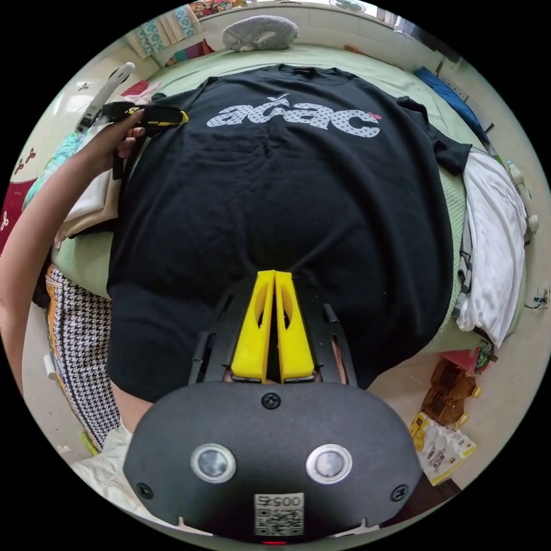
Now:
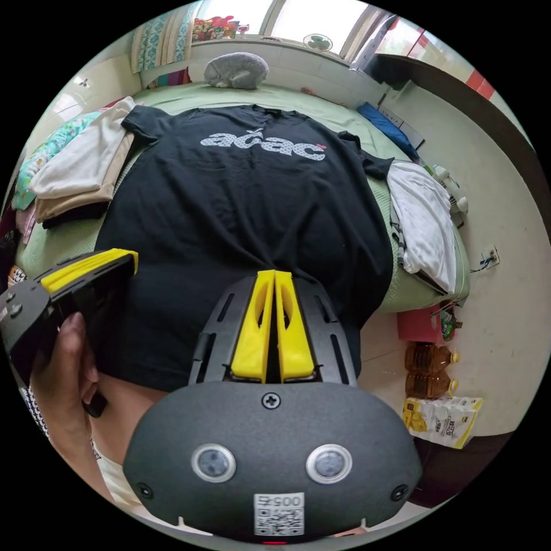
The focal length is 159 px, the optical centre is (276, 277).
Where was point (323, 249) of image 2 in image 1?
[351, 297]
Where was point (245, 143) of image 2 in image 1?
[263, 115]
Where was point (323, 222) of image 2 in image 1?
[362, 252]
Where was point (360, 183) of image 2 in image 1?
[428, 178]
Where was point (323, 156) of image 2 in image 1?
[376, 131]
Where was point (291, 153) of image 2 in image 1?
[327, 126]
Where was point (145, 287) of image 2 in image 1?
[150, 315]
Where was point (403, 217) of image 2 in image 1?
[478, 244]
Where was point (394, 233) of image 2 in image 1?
[460, 270]
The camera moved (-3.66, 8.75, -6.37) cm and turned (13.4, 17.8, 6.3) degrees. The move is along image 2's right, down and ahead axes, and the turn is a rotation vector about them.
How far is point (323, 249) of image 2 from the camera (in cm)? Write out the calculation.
Match in image 1: (351, 297)
Lens distortion: small
Corrected for the turn = (351, 297) rotated by (-13.4, -17.8, -6.3) degrees = (303, 327)
Disparity in y = 327 − 249 = 78 px
Pixels from centre = 327 − 277 = 50 px
Depth = (focal length × move down − pixels from centre × move ahead) ÷ disparity = (159 × 8.75 − 50 × (-6.37)) ÷ 78 = (1391.25 − (-318.5)) ÷ 78 = 1709.75 ÷ 78 = 21.9 cm
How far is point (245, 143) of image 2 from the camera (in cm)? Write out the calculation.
Match in image 1: (263, 115)
Lens distortion: too large to triangulate
Depth by eye ≈ 26.5 cm
